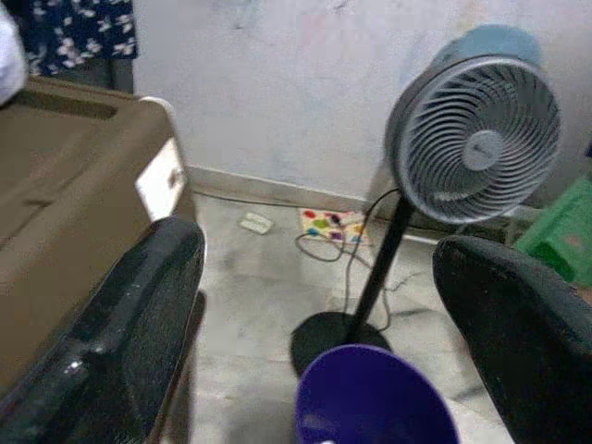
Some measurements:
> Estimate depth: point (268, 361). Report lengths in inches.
37.3 in
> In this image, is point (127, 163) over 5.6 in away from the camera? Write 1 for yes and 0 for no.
1
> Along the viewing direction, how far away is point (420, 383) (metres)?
0.674 m
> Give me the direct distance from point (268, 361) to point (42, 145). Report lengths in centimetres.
78.6 cm
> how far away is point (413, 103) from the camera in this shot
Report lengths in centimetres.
53.9 cm
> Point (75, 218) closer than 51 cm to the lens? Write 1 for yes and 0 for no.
1
